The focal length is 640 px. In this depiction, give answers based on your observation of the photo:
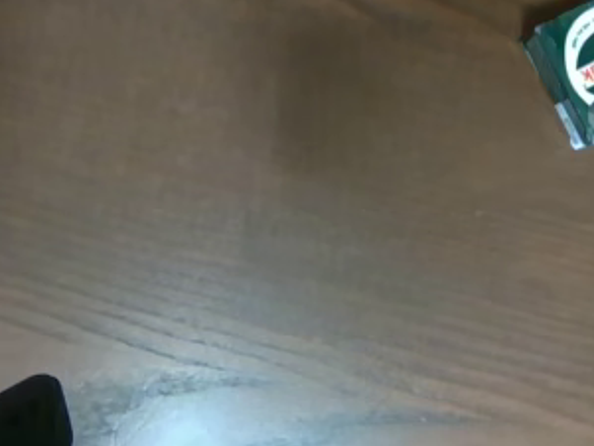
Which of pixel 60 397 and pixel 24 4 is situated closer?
pixel 60 397

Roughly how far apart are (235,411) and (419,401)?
87mm

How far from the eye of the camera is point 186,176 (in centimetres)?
31.2

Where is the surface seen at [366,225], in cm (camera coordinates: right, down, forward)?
(3.4, 0.1, 31.1)

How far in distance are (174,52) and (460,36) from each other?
14.1cm

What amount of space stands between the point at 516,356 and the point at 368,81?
0.15 m

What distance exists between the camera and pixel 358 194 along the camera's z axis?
0.31 meters

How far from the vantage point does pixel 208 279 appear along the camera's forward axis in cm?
31.1

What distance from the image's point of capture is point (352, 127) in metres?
0.31

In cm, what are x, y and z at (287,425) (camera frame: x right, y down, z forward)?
(-0.4, 9.5, 31.1)

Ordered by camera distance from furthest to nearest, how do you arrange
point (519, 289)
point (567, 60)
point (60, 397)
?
1. point (519, 289)
2. point (567, 60)
3. point (60, 397)

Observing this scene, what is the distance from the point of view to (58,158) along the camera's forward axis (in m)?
0.31

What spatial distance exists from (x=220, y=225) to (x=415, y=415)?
0.429 feet

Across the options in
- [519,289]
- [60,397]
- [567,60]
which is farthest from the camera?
[519,289]

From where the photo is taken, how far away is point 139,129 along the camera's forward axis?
0.31 metres

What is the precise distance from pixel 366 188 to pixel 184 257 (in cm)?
9.2

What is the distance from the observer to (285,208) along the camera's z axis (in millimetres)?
311

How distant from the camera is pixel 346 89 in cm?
31.1

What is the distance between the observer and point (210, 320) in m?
0.31

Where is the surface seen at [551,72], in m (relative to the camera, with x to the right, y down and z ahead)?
(0.121, -0.072, 0.289)

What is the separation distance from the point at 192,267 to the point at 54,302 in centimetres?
6.4

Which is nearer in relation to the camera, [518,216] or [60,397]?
[60,397]

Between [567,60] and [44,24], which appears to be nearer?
[567,60]
